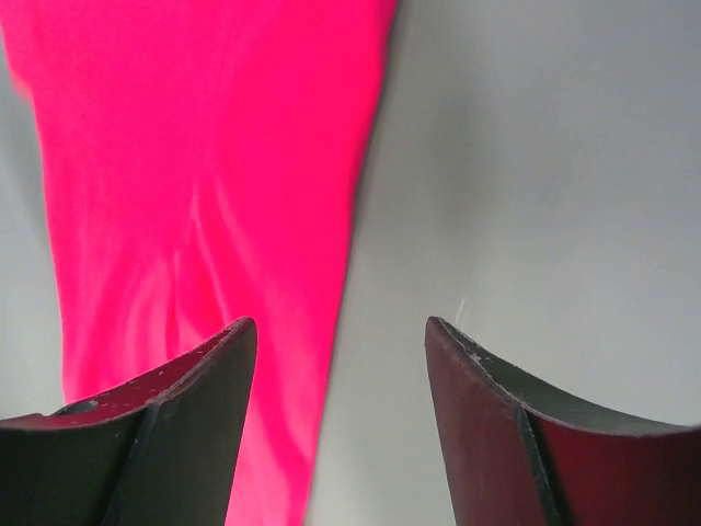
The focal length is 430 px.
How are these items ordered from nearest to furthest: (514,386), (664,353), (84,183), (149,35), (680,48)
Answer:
(514,386), (680,48), (664,353), (149,35), (84,183)

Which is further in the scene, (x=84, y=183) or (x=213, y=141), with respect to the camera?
(x=84, y=183)

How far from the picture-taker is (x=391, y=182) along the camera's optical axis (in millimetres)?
203

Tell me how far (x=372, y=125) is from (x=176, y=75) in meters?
0.103

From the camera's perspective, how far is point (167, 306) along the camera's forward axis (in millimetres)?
264

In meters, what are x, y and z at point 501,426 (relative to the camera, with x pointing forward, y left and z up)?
(0.079, -0.028, -0.030)

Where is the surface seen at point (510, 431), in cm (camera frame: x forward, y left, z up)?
(7.5, -2.8, -2.9)

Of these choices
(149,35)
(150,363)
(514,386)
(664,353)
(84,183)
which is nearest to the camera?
(514,386)

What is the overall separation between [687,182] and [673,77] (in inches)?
1.58

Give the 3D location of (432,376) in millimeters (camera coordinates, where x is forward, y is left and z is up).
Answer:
(141, -27, -36)

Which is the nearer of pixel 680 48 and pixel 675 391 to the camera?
pixel 680 48

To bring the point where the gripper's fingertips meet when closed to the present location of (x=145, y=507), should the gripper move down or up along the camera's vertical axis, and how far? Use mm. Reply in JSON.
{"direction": "down", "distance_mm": 18}

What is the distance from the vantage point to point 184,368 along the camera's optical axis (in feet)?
0.315

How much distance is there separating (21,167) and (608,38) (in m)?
0.336

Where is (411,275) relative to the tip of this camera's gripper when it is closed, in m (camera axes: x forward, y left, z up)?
(0.067, -0.034, 0.016)

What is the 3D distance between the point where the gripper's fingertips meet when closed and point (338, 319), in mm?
89

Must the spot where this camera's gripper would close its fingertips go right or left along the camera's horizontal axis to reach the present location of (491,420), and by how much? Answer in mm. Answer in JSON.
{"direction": "right", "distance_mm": 32}

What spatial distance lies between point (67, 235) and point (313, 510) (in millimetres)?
248

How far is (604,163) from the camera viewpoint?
0.172m

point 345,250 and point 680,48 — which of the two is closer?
point 680,48

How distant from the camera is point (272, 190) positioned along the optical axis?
0.216 meters

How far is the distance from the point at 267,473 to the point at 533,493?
0.273 meters

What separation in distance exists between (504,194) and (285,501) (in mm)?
254

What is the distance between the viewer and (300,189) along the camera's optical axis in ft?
0.694

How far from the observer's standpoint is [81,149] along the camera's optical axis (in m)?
0.245

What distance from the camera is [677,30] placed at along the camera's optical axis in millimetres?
152

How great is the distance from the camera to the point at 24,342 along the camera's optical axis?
0.342m
